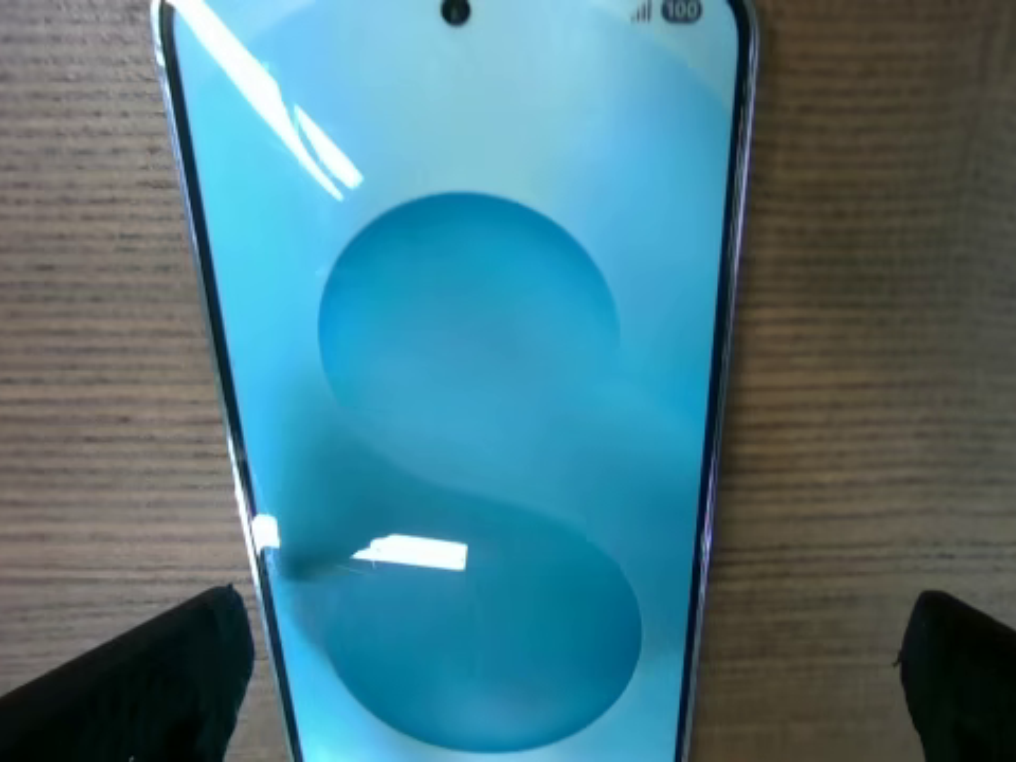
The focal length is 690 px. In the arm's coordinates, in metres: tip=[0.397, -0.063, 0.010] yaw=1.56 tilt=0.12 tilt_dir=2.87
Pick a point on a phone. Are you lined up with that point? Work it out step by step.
Phone: at (462, 159)
Spot straight below the gripper: (578, 557)
Offset right in the image ≈ -0.015 m
Offset up in the image ≈ 0.062 m
Image right, in the arm's axes = (cos(yaw), sin(yaw)) = (cos(1.56), sin(1.56)) = (0.011, 1.000)
Image up, in the arm's axes = (-sin(yaw), cos(yaw)) = (-1.000, 0.011)
Move = offset right × image right + offset up × image up = -0.015 × (0.011, 1.000) + 0.062 × (-1.000, 0.011) = (-0.062, -0.014) m
New position = tip + move = (0.397, -0.063) + (-0.062, -0.014) = (0.335, -0.077) m
Length of the move = √((-0.062)² + (-0.014)²) = 0.064 m
Lined up (within 0.02 m)? 0.064 ≥ 0.02, so no
